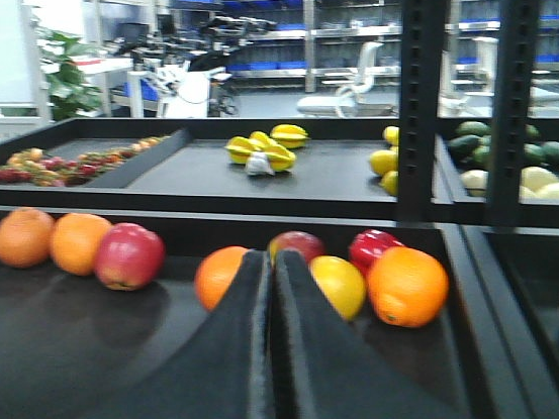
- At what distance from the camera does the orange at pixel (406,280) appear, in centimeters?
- It's 58.3 cm away.
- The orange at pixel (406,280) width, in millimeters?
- Something like 92 mm.
